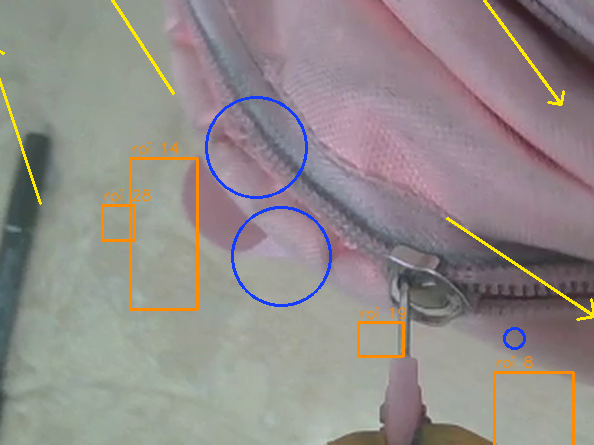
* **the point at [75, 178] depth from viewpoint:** 0.27 m
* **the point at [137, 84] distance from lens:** 0.25 m
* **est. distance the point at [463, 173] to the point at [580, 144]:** 0.02 m
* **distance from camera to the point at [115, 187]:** 0.26 m
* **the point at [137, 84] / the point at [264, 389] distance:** 0.11 m
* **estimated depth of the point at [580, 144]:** 0.12 m
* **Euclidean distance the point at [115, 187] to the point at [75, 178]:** 0.02 m
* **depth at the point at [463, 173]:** 0.13 m
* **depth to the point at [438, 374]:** 0.18 m
